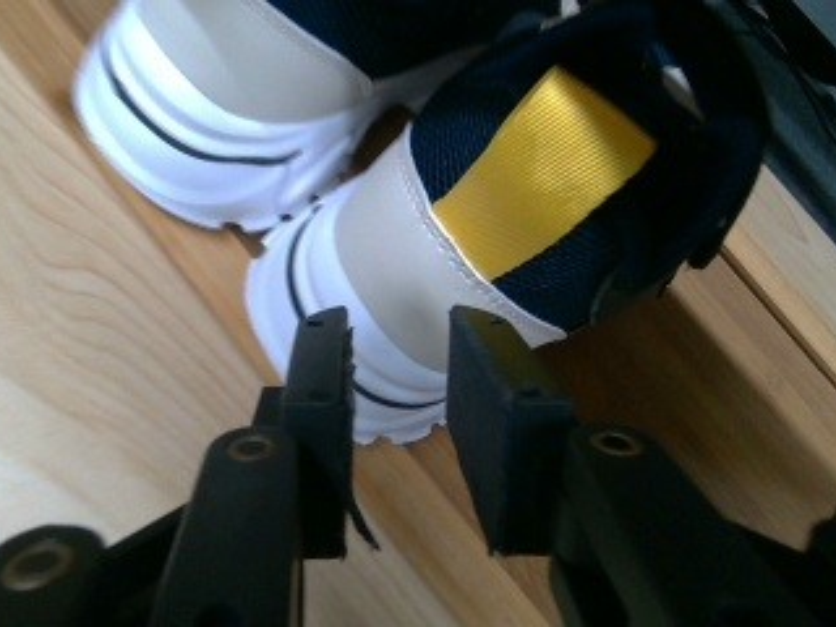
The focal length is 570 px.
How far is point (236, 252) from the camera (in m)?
0.19
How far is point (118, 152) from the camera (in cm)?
16.1
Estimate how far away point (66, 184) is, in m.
0.18
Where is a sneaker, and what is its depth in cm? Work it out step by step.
Location: (479, 223)
Edge pixels: (436, 92), (578, 326)
Span in the image = sqrt((578 - 436)^2 + (326 - 92)^2) = 274 px
True span: about 6.3 cm
Depth = focal length * true span / span in the image = 570 * 6.3 / 274 = 13.1 cm
